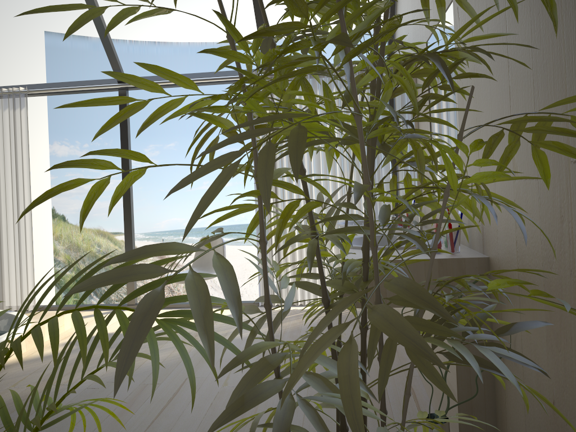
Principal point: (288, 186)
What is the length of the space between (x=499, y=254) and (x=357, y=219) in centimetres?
118

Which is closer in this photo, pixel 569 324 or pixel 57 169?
pixel 569 324

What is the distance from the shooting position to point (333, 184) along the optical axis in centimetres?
437

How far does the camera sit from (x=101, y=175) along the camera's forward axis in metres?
13.9

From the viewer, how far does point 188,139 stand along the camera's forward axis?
14737mm

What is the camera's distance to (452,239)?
1.92 meters

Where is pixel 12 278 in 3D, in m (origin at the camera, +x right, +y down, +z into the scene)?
(-2.56, 0.85, 4.62)

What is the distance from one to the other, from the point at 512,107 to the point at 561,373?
75cm

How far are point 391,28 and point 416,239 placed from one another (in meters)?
0.29

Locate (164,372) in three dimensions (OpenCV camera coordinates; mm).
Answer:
(-732, 1102, 2951)

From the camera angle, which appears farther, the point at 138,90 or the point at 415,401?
the point at 138,90

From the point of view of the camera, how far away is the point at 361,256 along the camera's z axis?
6.39 ft

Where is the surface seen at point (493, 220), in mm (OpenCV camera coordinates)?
(714, 119, 1735)

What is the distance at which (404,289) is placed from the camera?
47 cm

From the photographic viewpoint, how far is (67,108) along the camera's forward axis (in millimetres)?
13519

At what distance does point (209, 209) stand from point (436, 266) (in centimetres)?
1332

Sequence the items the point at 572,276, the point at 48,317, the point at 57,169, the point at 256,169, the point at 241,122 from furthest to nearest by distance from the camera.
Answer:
the point at 57,169 > the point at 48,317 > the point at 572,276 > the point at 241,122 > the point at 256,169

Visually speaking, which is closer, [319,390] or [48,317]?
[319,390]

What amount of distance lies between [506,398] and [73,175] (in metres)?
13.6

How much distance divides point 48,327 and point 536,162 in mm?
720

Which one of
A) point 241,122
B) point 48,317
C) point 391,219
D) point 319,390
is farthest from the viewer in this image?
point 48,317

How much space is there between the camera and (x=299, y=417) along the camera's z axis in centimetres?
229

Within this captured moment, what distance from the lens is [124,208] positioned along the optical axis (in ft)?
15.2
